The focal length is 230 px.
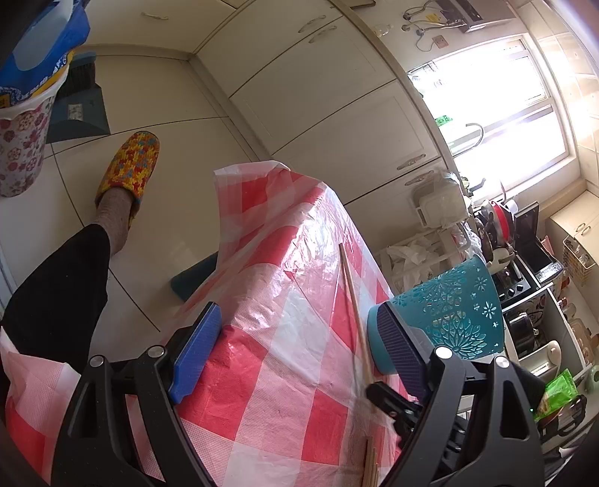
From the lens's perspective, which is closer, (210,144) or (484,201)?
(210,144)

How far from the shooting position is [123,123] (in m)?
0.493

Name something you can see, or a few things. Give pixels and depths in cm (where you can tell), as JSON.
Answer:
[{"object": "tiled floor", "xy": [168, 97], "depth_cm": 68.6}, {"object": "holder", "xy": [449, 318], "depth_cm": 19.6}, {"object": "floral bin", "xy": [22, 149]}, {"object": "checked table", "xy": [284, 232], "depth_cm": 19.7}, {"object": "chopstick", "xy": [352, 295], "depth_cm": 25.0}, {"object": "cluttered rack", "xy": [430, 254], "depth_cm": 78.8}]

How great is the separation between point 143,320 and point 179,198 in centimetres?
37.0

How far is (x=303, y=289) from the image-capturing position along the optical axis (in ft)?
0.574

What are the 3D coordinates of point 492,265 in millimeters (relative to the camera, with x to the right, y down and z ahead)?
(1151, 129, 1002)

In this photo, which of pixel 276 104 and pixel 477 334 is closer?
pixel 477 334

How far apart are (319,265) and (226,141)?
89.9 cm

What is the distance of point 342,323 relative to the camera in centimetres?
20.8

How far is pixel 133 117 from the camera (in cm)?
52.8

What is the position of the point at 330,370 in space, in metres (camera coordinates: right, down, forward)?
(0.026, 0.101, 0.163)

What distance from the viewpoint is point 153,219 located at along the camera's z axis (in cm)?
51.8

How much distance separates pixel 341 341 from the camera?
7.66 inches

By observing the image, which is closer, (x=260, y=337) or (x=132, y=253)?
(x=260, y=337)

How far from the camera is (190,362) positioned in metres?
0.076

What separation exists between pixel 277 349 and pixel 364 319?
162 mm

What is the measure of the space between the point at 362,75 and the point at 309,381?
0.994 m

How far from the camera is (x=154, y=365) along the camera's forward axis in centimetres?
6.2
